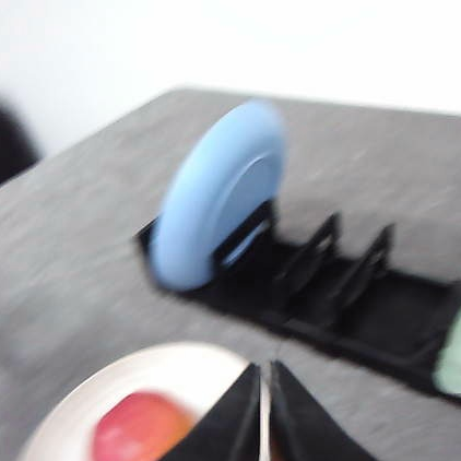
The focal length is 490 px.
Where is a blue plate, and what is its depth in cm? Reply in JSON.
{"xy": [228, 174], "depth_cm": 43.2}
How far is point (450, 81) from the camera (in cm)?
73.9
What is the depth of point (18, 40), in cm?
137.0
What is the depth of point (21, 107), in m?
1.60
